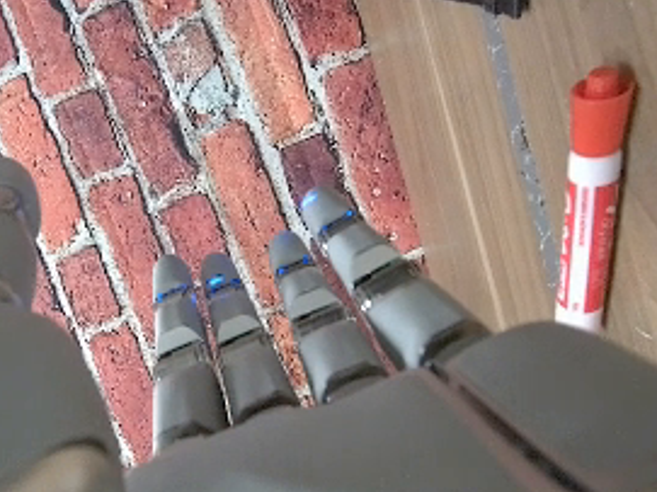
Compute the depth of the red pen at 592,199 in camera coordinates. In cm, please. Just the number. 24.7
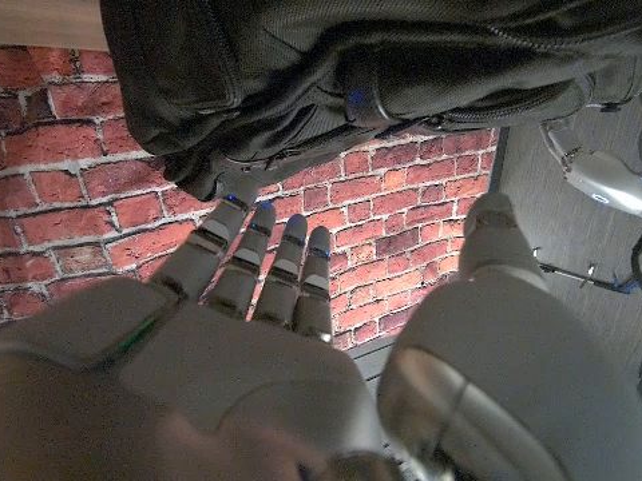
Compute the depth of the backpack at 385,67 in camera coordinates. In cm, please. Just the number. 14.8
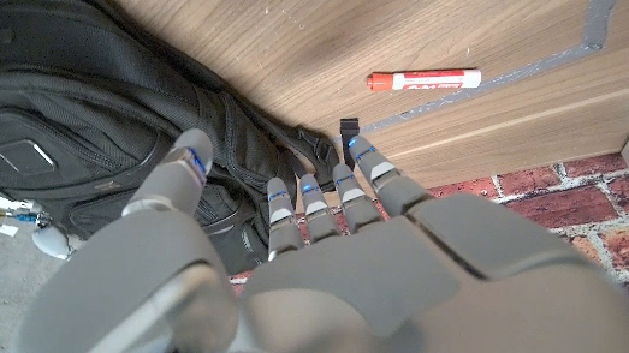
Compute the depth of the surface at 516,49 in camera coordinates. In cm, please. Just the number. 29.9
